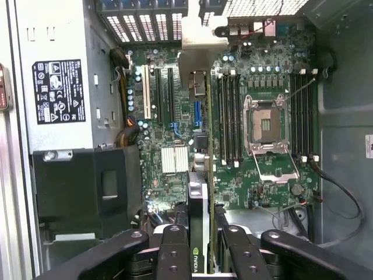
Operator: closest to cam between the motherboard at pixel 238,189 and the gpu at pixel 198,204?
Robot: The gpu is closest.
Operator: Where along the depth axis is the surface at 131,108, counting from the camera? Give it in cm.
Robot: Estimated at 37 cm.
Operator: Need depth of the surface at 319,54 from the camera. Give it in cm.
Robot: It's 38 cm away.
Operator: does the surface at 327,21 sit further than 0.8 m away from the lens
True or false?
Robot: False
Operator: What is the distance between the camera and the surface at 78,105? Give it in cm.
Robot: Maybe 24 cm.
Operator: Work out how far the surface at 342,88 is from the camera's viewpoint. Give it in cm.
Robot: Depth: 33 cm.
